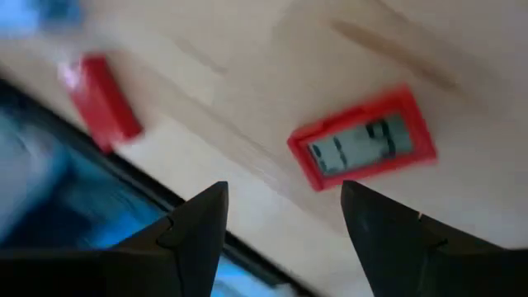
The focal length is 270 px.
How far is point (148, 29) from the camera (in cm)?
15.5
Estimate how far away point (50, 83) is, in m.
0.21
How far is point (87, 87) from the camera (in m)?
0.18
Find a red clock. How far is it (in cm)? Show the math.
Position in the image: (362, 148)
Opposite edges: (303, 170), (424, 120)
Span in the image = √((424 − 303)² + (170 − 120)²) = 131 px
True span ≈ 6.0 cm
Distance = focal length × true span ÷ span in the image = 270 × 6.0 ÷ 131 = 12.4 cm
